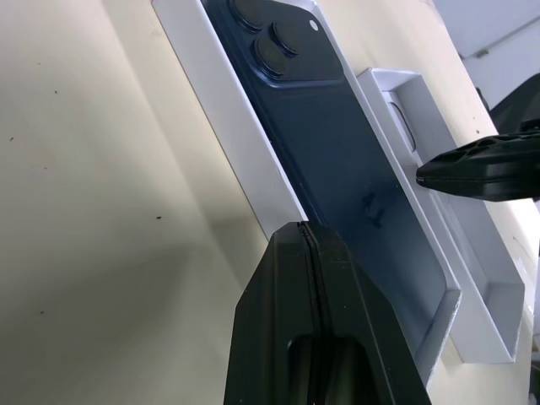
What depth does the camera see the surface at x=27, y=350 at, in centimeters? Tell me briefly. Answer: The surface at x=27, y=350 sits about 7.5 cm away.
I'd like to know the distance between the surface at x=296, y=272 and the lid near x=485, y=279. In centimeters, please. Tell me briefly. Answer: Somewhere around 27.2 cm.
So how far away from us is the surface at x=53, y=239 in this picture, in centimeters? Tell me briefly. Answer: About 8.6 cm from the camera.
does the lid near x=485, y=279 sit closer to the lens than the surface at x=322, y=104 does
Write 1 for yes and 0 for no. Answer: 0
depth of the surface at x=406, y=132
In centimeters, please. Tell me briefly. Answer: Its depth is about 27.4 cm.
